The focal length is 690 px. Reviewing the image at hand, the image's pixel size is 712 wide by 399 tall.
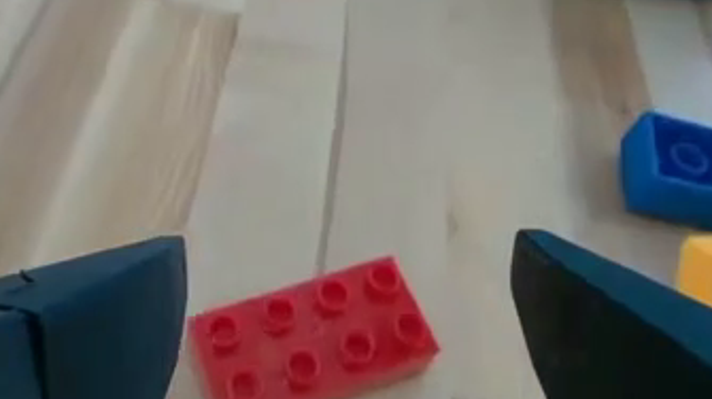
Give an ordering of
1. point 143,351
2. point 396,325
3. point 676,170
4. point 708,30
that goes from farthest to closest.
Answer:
point 708,30 → point 676,170 → point 396,325 → point 143,351

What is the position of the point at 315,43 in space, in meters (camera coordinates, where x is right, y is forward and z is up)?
(-0.017, 0.275, 0.064)

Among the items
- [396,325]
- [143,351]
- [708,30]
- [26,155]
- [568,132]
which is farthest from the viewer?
[708,30]

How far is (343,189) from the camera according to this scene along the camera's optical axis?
239 mm

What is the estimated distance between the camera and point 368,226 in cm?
23.4

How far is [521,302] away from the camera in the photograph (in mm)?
108

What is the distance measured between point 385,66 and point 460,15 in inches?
2.00

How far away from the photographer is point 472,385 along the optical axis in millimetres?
212

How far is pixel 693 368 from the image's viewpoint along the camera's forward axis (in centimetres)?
7.0

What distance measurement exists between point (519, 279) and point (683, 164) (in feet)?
0.558

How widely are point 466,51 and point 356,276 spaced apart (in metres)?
0.132

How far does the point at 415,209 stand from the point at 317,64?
7.2 centimetres

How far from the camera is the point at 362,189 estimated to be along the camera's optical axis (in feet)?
0.792

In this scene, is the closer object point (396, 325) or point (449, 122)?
point (396, 325)

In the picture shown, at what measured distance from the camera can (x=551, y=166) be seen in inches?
10.49

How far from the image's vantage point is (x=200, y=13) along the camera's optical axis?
27.0 centimetres

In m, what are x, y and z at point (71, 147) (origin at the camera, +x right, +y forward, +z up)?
(-0.096, 0.223, 0.018)

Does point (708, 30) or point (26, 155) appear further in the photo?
point (708, 30)

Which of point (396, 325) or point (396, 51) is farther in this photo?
point (396, 51)

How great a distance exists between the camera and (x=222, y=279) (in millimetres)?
211

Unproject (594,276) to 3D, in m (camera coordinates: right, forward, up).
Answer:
(0.029, 0.090, -0.009)

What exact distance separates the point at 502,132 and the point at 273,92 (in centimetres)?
9.0

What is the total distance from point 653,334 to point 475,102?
0.680ft
